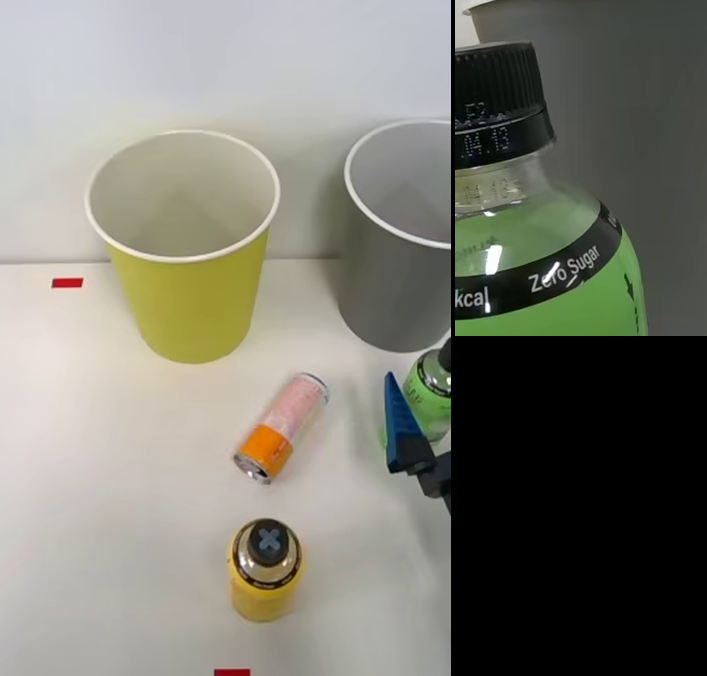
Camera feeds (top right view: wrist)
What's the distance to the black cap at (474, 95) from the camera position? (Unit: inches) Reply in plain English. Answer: The depth of the black cap at (474, 95) is 3.0in.
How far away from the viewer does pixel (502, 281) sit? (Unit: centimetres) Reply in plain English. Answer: The camera is separated from pixel (502, 281) by 7.6cm.
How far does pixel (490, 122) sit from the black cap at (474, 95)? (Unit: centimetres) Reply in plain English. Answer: The distance separating the black cap at (474, 95) and pixel (490, 122) is roughly 0.6cm.
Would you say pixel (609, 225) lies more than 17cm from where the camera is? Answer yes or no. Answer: no
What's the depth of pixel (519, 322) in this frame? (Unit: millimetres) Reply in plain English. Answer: From the lens, pixel (519, 322) is about 74mm away.
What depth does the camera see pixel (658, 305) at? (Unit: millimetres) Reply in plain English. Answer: The estimated depth of pixel (658, 305) from the camera is 243mm.
